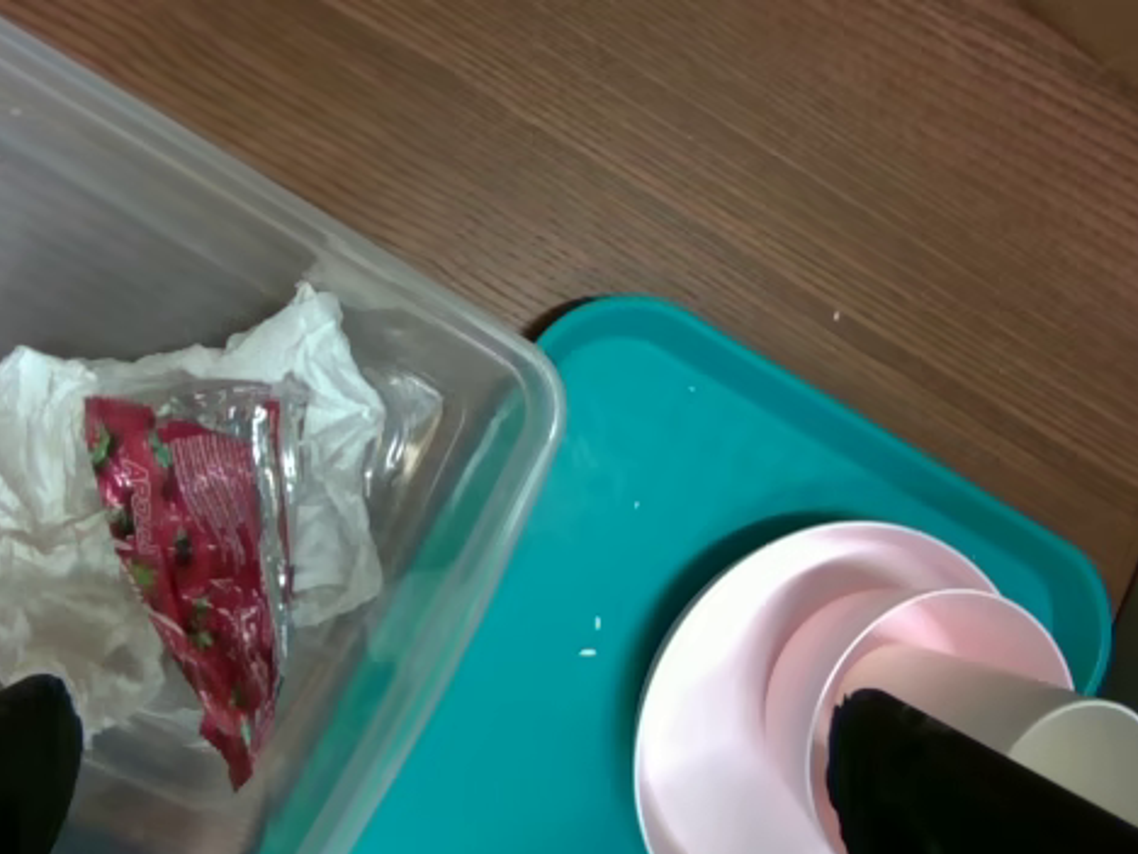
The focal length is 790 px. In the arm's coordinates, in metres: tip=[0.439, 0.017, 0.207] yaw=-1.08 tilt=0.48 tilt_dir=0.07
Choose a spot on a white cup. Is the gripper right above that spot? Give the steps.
White cup: at (1068, 733)
Going straight down, the gripper lands at: (346, 525)
Offset right in the picture ≈ 0.229 m
Offset up in the picture ≈ -0.063 m
Picture right, in the arm's axes = (cos(yaw), sin(yaw)) = (cos(-1.08), sin(-1.08)) = (0.471, -0.882)
Picture up, in the arm's axes = (-sin(yaw), cos(yaw)) = (0.882, 0.471)
Move = offset right × picture right + offset up × picture up = 0.229 × (0.471, -0.882) + (-0.063) × (0.882, 0.471) = (0.052, -0.232) m
New position = tip + move = (0.439, 0.017) + (0.052, -0.232) = (0.491, -0.215) m
Length of the move = √(0.052² + (-0.232)²) = 0.238 m
Lined up (within 0.02 m)? 0.238 ≥ 0.02, so no
